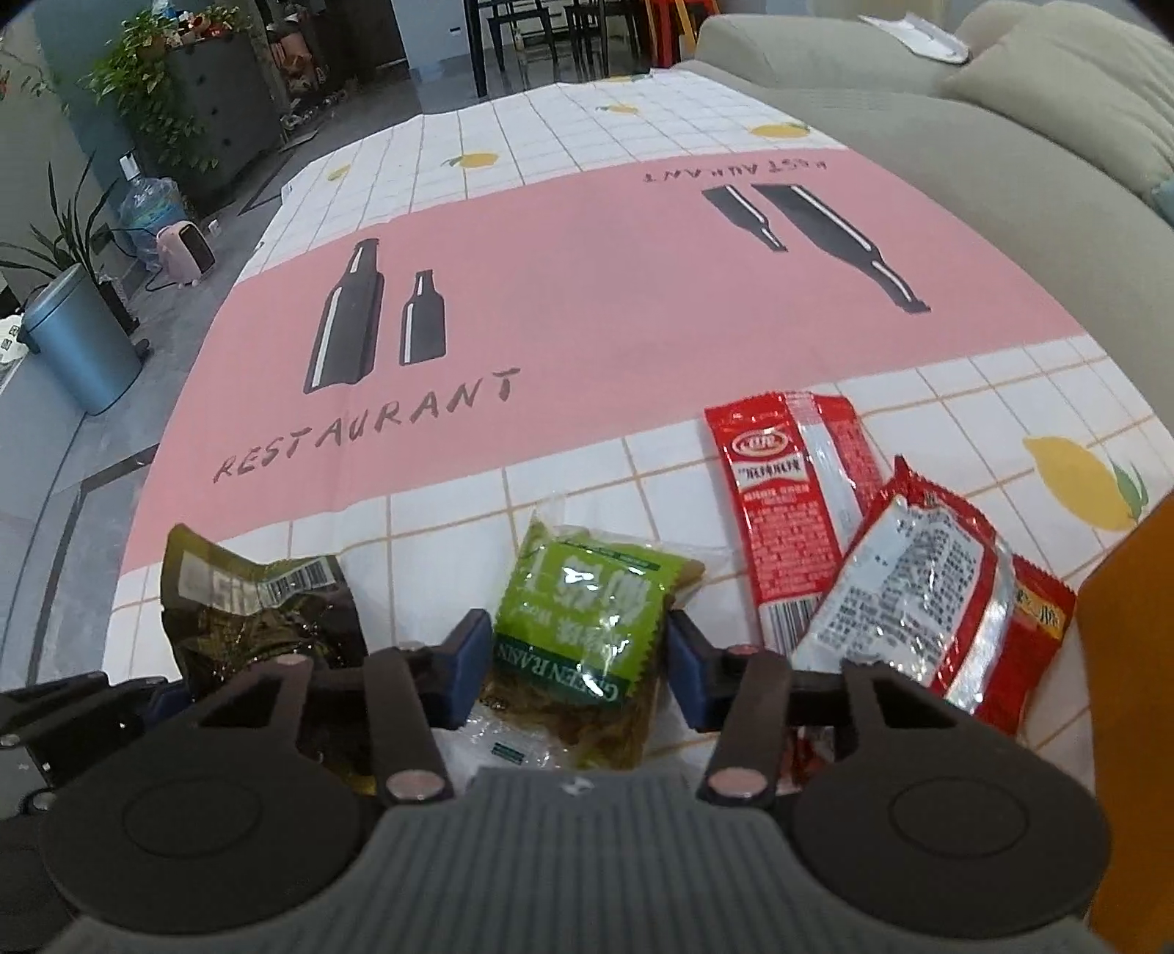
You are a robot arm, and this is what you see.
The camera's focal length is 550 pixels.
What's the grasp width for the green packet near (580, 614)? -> about 0.039 metres
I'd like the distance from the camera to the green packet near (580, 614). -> about 0.130 metres
